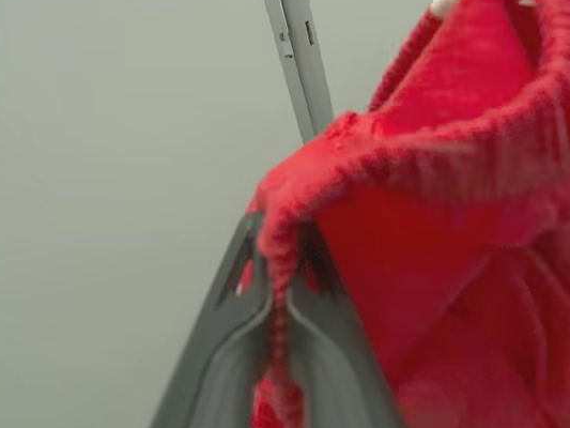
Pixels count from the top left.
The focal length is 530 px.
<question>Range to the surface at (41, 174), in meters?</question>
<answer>It's roughly 0.526 meters from the lens.</answer>
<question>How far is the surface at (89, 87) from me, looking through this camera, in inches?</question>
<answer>About 21.4 inches.</answer>
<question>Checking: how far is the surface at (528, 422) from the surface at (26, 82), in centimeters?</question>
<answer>Looks like 51.3 centimeters.</answer>
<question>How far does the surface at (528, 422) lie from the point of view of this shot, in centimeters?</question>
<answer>I'd say 14.2 centimeters.</answer>
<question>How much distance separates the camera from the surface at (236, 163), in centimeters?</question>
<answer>Close to 71.4 centimeters.</answer>
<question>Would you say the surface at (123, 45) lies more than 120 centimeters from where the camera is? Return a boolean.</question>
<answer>False</answer>
